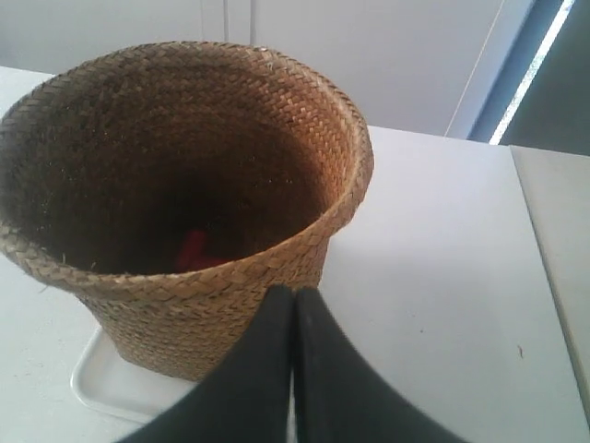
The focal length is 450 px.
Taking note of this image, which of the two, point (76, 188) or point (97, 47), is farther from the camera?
point (97, 47)

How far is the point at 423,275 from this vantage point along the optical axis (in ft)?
1.74

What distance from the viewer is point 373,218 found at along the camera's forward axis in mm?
589

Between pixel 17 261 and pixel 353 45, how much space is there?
35.47 inches

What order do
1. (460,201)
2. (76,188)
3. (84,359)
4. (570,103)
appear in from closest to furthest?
1. (76,188)
2. (84,359)
3. (460,201)
4. (570,103)

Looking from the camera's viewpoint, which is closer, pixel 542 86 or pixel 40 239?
pixel 40 239

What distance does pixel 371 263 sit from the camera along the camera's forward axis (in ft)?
1.77

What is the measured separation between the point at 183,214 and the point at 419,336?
0.29 metres

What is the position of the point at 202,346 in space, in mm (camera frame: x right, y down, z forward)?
(-67, 105, 333)

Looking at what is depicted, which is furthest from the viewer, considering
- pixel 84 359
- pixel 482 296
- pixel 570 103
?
pixel 570 103

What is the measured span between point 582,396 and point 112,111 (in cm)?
51.5

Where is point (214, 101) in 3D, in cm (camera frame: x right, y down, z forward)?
(-7.5, -9.5, 42.8)

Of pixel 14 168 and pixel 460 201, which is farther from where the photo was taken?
pixel 460 201

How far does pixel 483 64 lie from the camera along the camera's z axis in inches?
40.07

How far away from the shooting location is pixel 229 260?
51.4cm

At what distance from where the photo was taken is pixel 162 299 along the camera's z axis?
23.1 centimetres

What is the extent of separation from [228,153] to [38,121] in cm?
17.8

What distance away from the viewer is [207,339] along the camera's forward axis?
12.70 inches

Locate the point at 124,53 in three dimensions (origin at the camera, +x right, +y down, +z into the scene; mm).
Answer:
(-142, -125, 384)

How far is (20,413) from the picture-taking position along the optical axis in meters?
0.40

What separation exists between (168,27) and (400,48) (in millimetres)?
515

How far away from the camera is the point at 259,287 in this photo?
28.3cm

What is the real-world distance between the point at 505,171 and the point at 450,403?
1.217 ft
